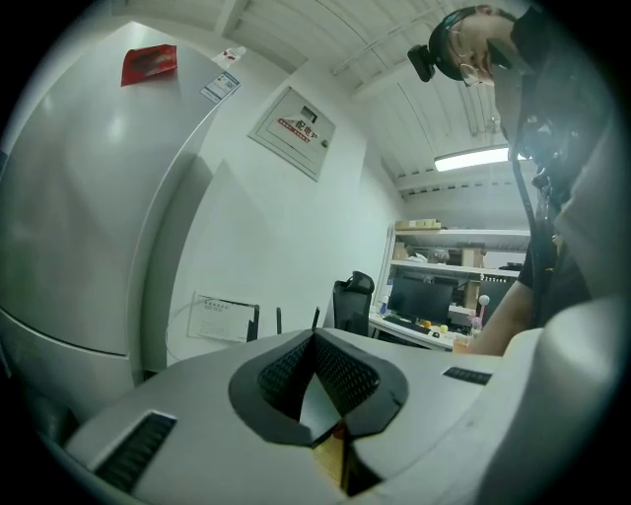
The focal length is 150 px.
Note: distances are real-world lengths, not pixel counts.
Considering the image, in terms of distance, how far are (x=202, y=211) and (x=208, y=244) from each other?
0.463ft

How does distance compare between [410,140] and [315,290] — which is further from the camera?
[410,140]

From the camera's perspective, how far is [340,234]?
3.436ft

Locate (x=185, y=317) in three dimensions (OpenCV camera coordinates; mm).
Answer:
(-555, 280, 493)

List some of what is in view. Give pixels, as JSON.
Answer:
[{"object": "fridge", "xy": [89, 196]}]

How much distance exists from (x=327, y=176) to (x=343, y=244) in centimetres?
49.3

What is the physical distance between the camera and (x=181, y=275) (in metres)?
0.490

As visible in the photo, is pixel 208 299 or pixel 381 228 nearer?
pixel 208 299

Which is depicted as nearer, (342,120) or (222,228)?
(222,228)

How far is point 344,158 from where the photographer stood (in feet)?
3.421

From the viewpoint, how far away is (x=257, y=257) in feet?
2.292

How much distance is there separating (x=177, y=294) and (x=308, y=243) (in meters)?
0.702

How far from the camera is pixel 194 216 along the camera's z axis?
1.694ft

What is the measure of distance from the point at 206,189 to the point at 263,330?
2.448 ft

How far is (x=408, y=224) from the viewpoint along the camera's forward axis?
68.61 inches

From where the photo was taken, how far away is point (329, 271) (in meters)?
1.005

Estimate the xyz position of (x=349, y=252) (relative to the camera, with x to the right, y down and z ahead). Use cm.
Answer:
(34.6, -0.3, 144.6)

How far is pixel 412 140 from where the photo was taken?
1.442 m
